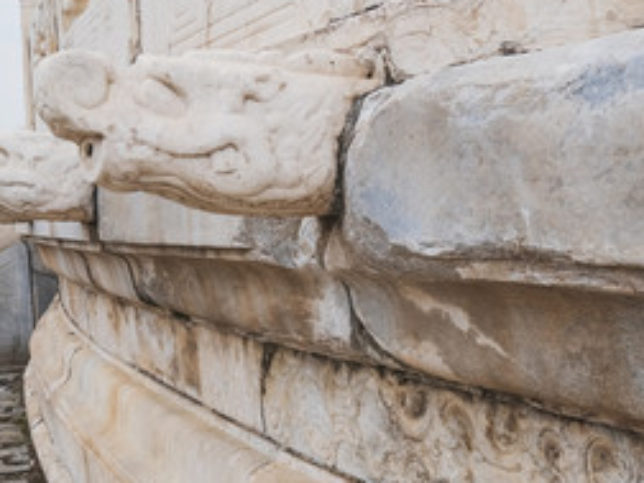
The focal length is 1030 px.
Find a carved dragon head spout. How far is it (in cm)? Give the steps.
Pixel: (208, 126)
Endpoints: (39, 111), (338, 136)
Apparent span = √((338 − 39)² + (136 − 111)²) = 300 px
True span ≈ 54.0 cm
Depth = focal length × true span ÷ apparent span = 1030 × 54.0 ÷ 300 = 185.4 cm
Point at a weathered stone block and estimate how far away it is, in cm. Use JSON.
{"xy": [545, 1], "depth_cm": 173.8}
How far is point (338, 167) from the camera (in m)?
1.933
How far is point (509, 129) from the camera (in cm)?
157.2
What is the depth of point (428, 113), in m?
1.705
